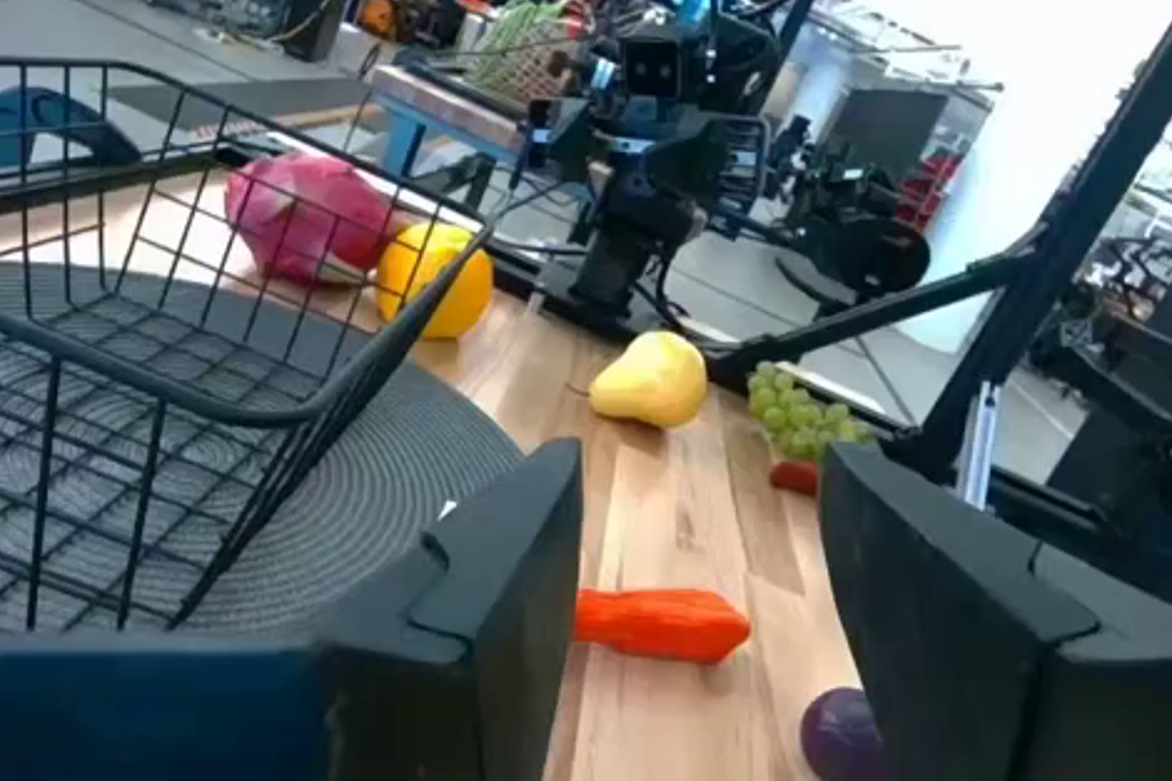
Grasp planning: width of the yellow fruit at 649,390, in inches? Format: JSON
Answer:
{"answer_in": 3.0}
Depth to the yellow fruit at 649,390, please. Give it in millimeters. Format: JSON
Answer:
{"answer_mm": 595}
